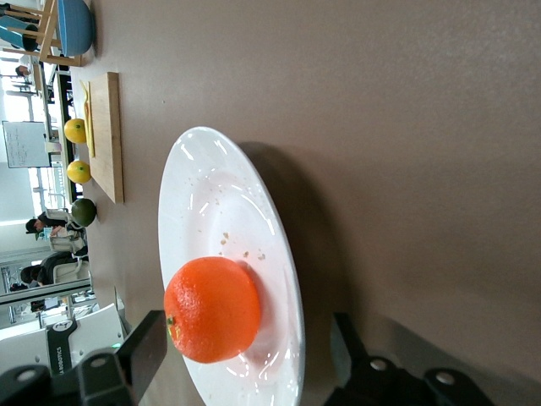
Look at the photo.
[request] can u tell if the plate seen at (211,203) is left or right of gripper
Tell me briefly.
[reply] Going by the photo, left.
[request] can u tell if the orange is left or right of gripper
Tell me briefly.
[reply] Going by the photo, left.
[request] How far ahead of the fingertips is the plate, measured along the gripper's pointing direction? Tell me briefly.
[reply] 11.9 cm in the pointing direction.
